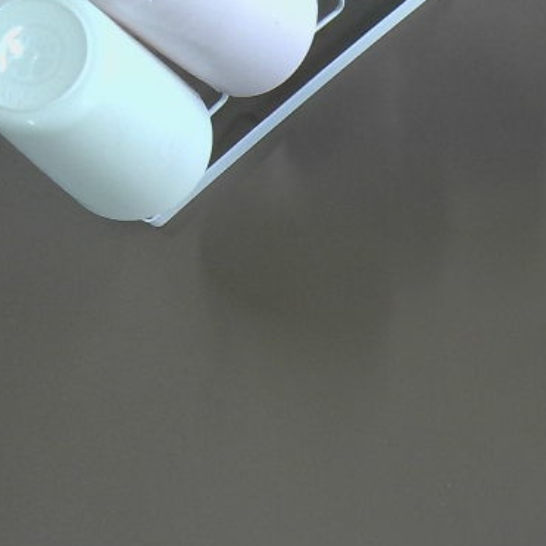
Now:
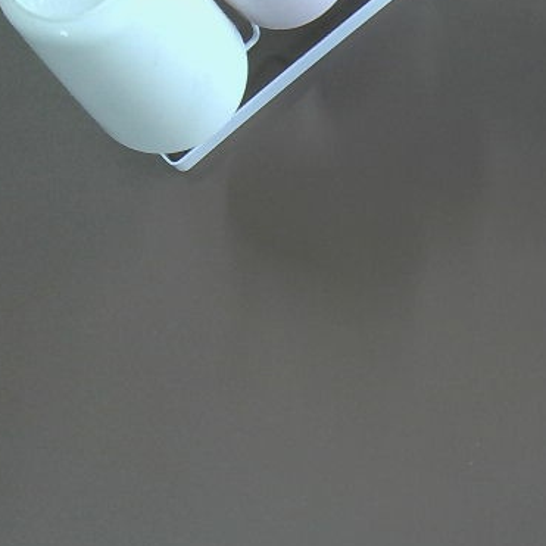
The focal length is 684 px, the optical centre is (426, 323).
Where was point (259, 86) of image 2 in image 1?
[227, 146]
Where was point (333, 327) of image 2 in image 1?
[306, 375]
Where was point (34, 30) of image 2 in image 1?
[2, 120]
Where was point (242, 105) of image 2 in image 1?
[209, 166]
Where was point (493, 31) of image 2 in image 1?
[455, 85]
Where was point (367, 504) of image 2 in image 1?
out of view
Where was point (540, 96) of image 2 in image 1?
[502, 146]
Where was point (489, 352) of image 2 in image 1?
[458, 396]
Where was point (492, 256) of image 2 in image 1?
[459, 302]
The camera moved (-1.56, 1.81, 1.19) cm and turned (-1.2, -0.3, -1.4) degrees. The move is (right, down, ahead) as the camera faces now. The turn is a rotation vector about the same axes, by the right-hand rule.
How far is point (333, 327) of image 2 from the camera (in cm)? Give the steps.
Same point in image 1: (306, 375)
Lens distortion: small
With the camera's turn undone = (306, 375) rotated by (1.2, 0.3, 1.4) degrees = (309, 358)
Shift in y = 358 - 327 = 31 px
Pixels from centre = 358 - 323 = 35 px
Depth = (focal length · move down - pixels from centre · move ahead) / shift = (684 · 1.81 - 35 · 1.19) / 31 = (1238.04 - 41.65) / 31 = 1196.39 / 31 = 38.6 cm
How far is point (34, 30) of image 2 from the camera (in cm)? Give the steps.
Same point in image 1: (2, 120)
Lens distortion: small
With the camera's turn undone = (2, 120) rotated by (1.2, 0.3, 1.4) degrees = (9, 95)
Shift in y = 95 - 30 = 65 px
Pixels from centre = 95 - 323 = -228 px
Depth = (focal length · move down - pixels from centre · move ahead) / shift = (684 · 1.81 - (-228) · 1.19) / 65 = (1238.04 - (-271.32)) / 65 = 1509.36 / 65 = 23.2 cm
